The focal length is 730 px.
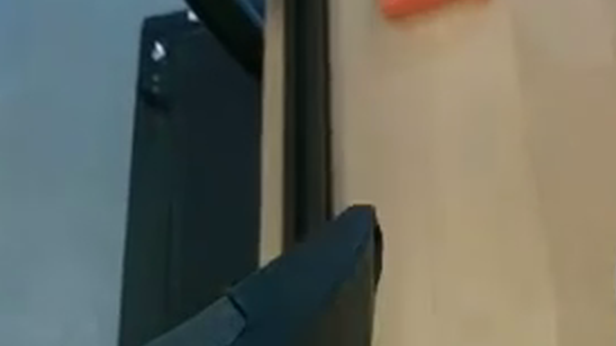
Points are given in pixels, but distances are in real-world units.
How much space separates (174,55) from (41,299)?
0.665m

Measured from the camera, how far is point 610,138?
33.1 cm

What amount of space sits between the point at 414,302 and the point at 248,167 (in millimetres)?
458

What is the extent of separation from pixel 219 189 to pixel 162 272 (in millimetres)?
99

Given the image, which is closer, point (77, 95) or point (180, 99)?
point (180, 99)

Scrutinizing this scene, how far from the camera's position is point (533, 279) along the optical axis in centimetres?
32.3

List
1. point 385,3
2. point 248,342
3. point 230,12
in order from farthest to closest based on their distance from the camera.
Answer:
point 230,12 → point 385,3 → point 248,342

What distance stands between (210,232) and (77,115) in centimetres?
77.2

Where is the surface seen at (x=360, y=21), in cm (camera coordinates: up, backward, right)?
(8.3, -39.5, 3.0)

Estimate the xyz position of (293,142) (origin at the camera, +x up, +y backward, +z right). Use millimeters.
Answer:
(16, -371, -6)

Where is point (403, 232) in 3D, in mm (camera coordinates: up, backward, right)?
(-28, -349, 47)

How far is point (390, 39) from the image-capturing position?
38.6 cm

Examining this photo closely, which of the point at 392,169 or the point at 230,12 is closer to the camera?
the point at 392,169

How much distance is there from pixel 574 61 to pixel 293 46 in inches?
5.77

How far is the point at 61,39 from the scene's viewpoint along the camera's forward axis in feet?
5.008

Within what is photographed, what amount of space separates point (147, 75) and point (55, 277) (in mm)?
617

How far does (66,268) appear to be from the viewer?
1.345 meters

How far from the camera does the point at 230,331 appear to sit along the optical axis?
0.232ft

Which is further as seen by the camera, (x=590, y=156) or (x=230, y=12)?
(x=230, y=12)

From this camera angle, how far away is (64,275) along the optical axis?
4.401ft

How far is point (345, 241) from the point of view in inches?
3.61

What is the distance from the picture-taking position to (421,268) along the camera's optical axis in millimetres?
341

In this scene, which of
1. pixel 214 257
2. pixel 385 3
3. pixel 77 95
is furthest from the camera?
pixel 77 95
